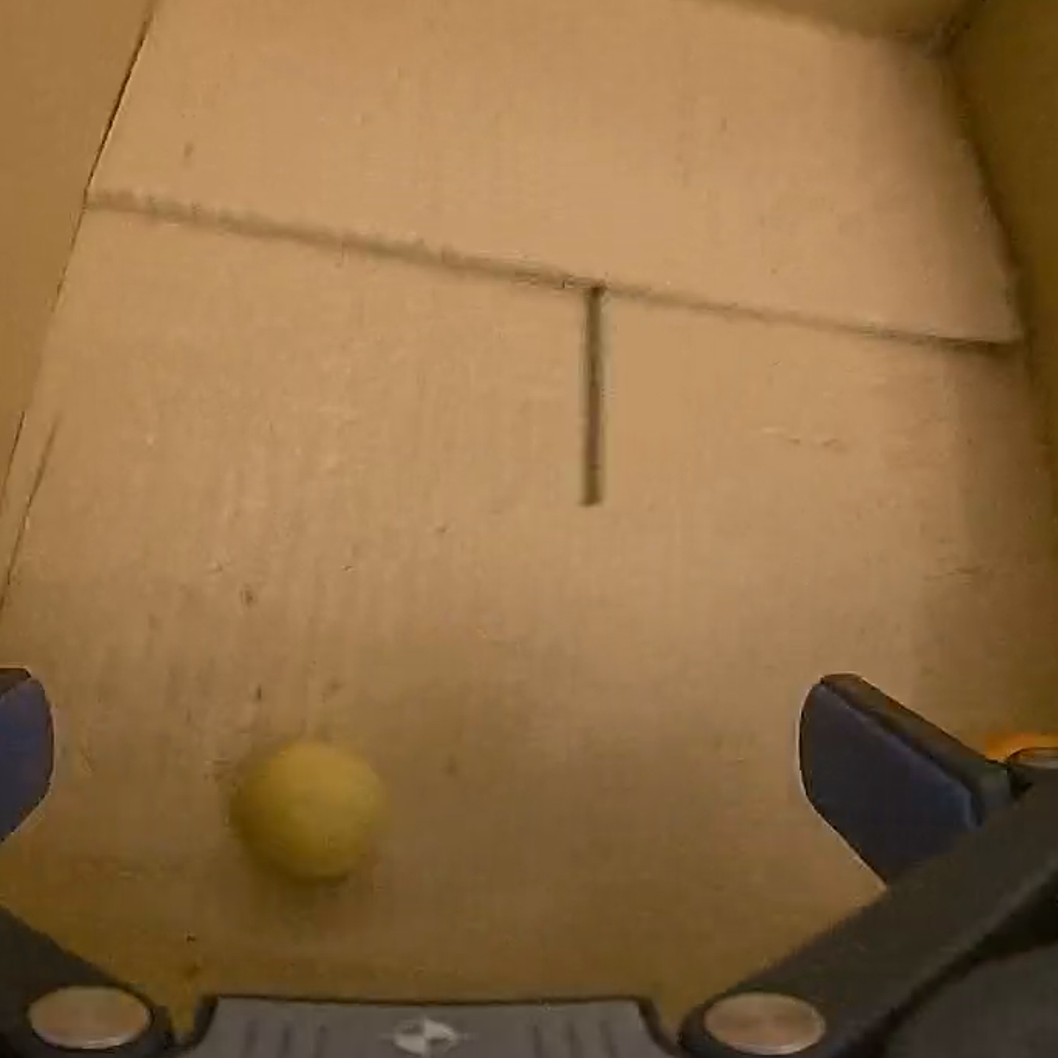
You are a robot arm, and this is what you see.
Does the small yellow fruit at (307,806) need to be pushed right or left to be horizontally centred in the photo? Right
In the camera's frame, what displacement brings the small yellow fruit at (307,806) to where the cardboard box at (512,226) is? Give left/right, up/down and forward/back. 4.4 cm to the right, 12.2 cm up, 9.2 cm forward
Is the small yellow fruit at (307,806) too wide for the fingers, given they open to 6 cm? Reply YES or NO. NO
